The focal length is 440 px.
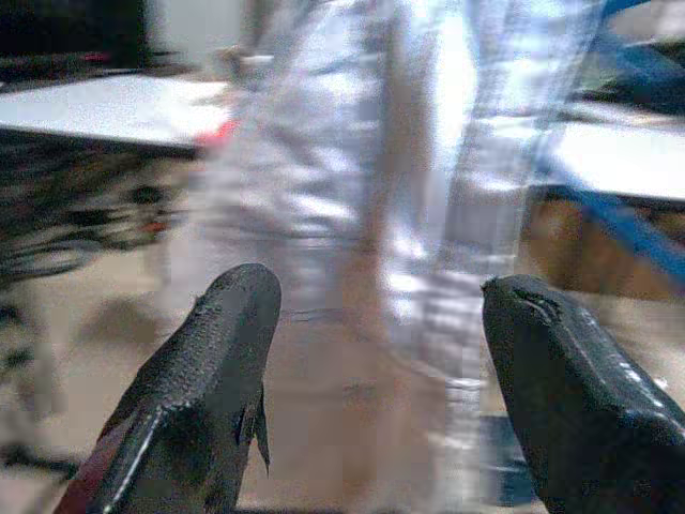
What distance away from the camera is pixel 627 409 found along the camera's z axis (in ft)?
0.19

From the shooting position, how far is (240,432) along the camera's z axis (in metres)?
0.07

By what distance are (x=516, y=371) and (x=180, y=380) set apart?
0.06m

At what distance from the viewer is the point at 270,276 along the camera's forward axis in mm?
100

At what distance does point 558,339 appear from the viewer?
0.07 metres

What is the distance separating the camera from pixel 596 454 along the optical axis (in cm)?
6.1

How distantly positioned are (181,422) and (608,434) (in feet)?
0.19

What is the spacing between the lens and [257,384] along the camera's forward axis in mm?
85

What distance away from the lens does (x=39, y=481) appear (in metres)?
0.81

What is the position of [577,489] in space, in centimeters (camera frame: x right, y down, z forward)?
(3.5, 3.5, 6.5)

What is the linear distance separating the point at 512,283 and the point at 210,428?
2.51 inches

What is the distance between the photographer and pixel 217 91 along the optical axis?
79.6 centimetres

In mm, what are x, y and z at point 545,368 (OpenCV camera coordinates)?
(33, 18, 71)

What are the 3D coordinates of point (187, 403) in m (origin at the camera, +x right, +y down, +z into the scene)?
(-0.021, 0.019, 0.057)

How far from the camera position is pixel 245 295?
80mm
